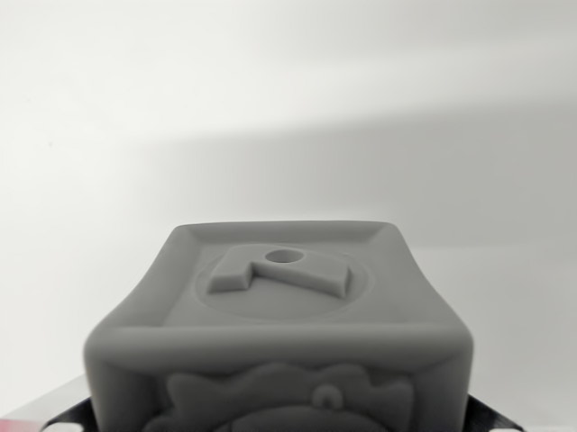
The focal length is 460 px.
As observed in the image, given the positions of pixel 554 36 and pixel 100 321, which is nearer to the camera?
pixel 554 36

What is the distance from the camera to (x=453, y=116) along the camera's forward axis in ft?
0.652

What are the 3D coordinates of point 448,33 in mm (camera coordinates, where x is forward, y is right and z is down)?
(189, 63, -76)

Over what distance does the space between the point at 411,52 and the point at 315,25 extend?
42 millimetres

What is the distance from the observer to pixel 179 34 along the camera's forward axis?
0.189 m

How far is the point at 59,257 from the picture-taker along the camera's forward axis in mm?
217

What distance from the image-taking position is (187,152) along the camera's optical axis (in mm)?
203

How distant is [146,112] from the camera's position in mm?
198

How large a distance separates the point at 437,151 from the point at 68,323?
0.195 metres

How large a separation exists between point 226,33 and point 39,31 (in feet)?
0.253

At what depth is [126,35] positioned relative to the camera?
189 mm

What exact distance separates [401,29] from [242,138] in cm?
8.0

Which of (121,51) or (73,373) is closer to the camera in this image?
(121,51)

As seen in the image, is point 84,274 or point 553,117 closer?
point 553,117

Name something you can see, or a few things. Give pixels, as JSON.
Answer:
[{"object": "grey cube", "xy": [279, 315]}]

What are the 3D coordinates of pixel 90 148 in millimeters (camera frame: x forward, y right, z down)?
(202, -90, -31)

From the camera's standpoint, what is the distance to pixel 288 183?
0.679ft

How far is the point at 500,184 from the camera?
0.207 metres
